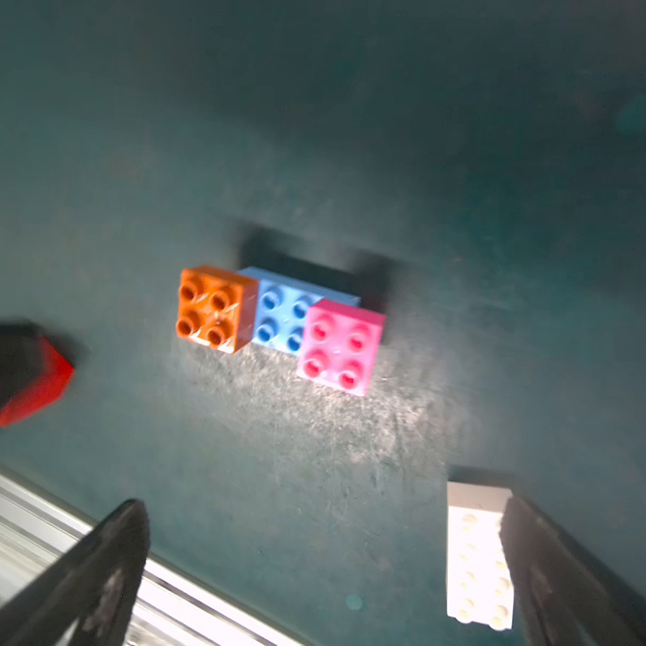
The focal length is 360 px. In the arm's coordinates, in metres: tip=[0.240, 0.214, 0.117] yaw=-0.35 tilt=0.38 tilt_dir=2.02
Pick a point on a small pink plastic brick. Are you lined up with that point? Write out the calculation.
Small pink plastic brick: at (342, 328)
Where the gripper would land: (369, 377)
Error right in the picture ≈ -0.008 m
Error up in the picture ≈ 0.034 m
Picture right, in the arm's axes = (cos(yaw), sin(yaw)) = (cos(-0.35), sin(-0.35)) = (0.939, -0.343)
Picture up, in the arm's axes = (-sin(yaw), cos(yaw)) = (0.343, 0.939)
Move = error right × picture right + error up × picture up = -0.008 × (0.939, -0.343) + 0.034 × (0.343, 0.939) = (0.004, 0.035) m
New position = tip + move = (0.240, 0.214) + (0.004, 0.035) = (0.244, 0.249) m
Length of the move = √(0.004² + 0.035²) = 0.035 m
Lined up (within 0.02 m)? 0.035 ≥ 0.02, so no
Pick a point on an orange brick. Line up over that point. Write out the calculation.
Orange brick: at (216, 292)
Where the gripper would land: (369, 377)
Error right in the picture ≈ -0.065 m
Error up in the picture ≈ 0.047 m
Picture right, in the arm's axes = (cos(yaw), sin(yaw)) = (cos(-0.35), sin(-0.35)) = (0.939, -0.343)
Picture up, in the arm's axes = (-sin(yaw), cos(yaw)) = (0.343, 0.939)
Move = error right × picture right + error up × picture up = -0.065 × (0.939, -0.343) + 0.047 × (0.343, 0.939) = (-0.045, 0.066) m
New position = tip + move = (0.240, 0.214) + (-0.045, 0.066) = (0.195, 0.280) m
Length of the move = √((-0.045)² + 0.066²) = 0.080 m
Already lined up (within 0.02 m)? 0.080 ≥ 0.02, so no
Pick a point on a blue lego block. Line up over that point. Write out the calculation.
Blue lego block: at (288, 297)
Where the gripper would land: (369, 377)
Error right in the picture ≈ -0.038 m
Error up in the picture ≈ 0.043 m
Picture right, in the arm's axes = (cos(yaw), sin(yaw)) = (cos(-0.35), sin(-0.35)) = (0.939, -0.343)
Picture up, in the arm's axes = (-sin(yaw), cos(yaw)) = (0.343, 0.939)
Move = error right × picture right + error up × picture up = -0.038 × (0.939, -0.343) + 0.043 × (0.343, 0.939) = (-0.021, 0.053) m
New position = tip + move = (0.240, 0.214) + (-0.021, 0.053) = (0.219, 0.267) m
Length of the move = √((-0.021)² + 0.053²) = 0.057 m
Already lined up (within 0.02 m)? 0.057 ≥ 0.02, so no
